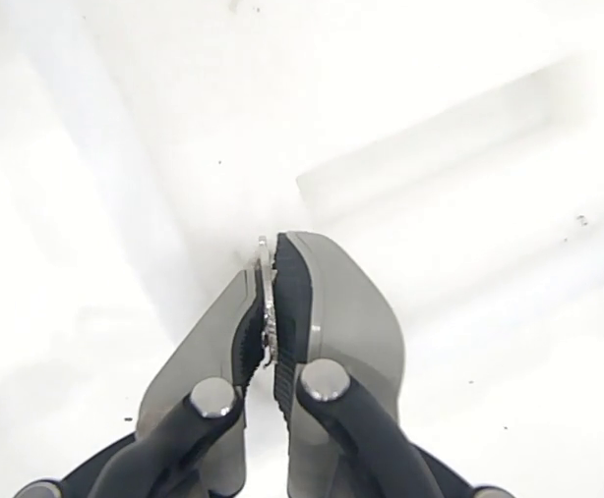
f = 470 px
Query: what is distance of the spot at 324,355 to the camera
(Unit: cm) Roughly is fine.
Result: about 9 centimetres
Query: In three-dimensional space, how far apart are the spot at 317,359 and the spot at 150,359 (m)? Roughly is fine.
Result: about 0.16 metres
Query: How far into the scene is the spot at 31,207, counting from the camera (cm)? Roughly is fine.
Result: about 19 centimetres
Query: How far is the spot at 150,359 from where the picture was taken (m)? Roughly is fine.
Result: about 0.22 metres
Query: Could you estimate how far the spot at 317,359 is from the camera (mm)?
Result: about 81 millimetres
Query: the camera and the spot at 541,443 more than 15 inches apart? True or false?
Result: false
